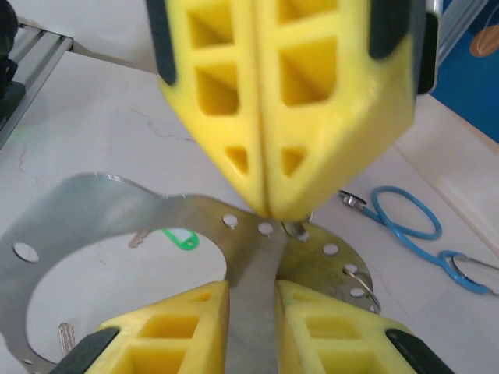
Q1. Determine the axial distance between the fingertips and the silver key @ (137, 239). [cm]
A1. 15.7 cm

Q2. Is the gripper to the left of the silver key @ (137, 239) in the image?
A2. nope

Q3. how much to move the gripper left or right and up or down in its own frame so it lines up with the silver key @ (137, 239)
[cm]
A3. left 10.3 cm and down 9.6 cm

